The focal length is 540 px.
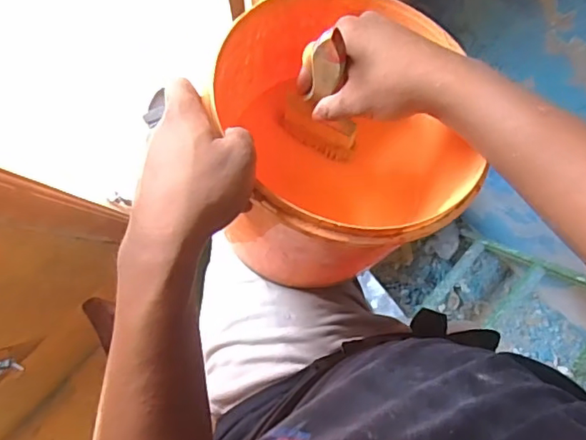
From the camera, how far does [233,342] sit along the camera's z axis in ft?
1.679

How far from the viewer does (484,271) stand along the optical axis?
189.7 centimetres

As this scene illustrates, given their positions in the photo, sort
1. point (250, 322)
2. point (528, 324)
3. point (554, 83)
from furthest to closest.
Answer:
point (528, 324), point (554, 83), point (250, 322)

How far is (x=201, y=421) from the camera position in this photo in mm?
367

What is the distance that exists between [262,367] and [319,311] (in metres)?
0.074

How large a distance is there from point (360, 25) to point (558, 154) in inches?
6.45

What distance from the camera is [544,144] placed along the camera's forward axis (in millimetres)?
326

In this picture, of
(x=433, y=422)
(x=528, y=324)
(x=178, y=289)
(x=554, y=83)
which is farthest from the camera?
(x=528, y=324)

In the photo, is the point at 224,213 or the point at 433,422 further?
the point at 224,213

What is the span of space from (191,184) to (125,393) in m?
0.125

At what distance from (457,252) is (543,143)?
1.584 m

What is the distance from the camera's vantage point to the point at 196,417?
359 mm

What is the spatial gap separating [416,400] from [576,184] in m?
0.163

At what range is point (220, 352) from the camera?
521 mm

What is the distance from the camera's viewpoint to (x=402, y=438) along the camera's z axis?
24.2cm

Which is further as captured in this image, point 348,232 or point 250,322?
point 250,322

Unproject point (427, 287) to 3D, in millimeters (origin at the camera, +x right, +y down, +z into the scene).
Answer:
(474, 235, 1880)

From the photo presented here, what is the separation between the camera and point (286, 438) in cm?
25.0

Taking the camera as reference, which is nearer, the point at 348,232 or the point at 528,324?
the point at 348,232

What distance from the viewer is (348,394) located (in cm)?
29.7

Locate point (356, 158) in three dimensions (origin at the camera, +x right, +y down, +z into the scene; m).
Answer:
(0.062, -0.060, 0.520)

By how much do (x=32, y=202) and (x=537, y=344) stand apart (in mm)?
1781

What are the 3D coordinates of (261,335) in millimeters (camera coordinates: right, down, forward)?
(-28, 104, 501)
